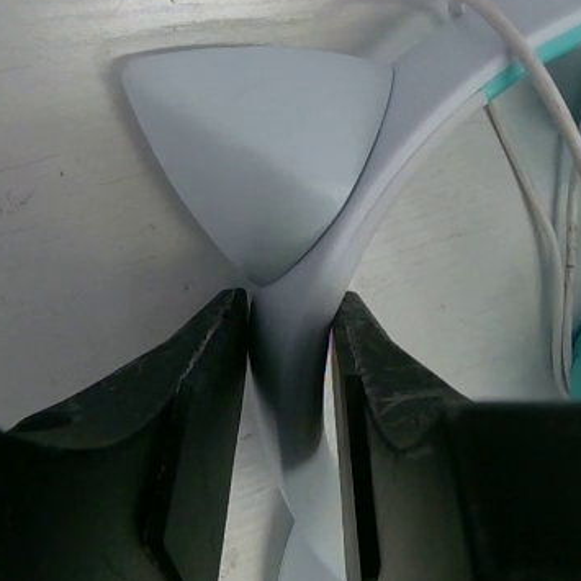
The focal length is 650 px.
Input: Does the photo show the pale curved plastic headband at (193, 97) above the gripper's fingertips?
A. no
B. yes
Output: B. yes
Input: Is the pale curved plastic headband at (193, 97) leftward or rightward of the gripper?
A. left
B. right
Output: A. left
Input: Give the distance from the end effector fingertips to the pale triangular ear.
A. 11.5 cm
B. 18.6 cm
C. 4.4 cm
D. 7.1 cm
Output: C. 4.4 cm
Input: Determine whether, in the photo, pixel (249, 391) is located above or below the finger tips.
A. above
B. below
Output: B. below
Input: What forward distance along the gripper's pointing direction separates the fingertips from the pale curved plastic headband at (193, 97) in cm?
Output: 1.5 cm
